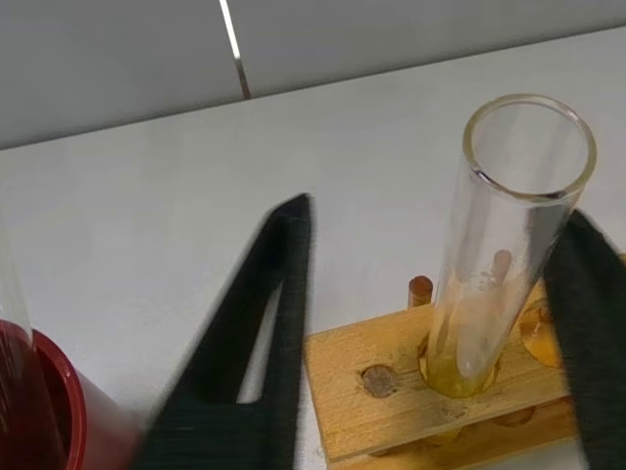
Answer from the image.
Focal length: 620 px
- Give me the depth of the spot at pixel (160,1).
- about 30.4 centimetres
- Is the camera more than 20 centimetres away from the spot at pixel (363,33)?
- yep
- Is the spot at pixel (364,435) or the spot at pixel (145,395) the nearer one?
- the spot at pixel (364,435)
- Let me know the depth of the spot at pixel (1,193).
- about 34.3 centimetres
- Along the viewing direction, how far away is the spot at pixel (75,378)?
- about 18.1 centimetres
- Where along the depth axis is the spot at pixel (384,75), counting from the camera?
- about 36.4 centimetres
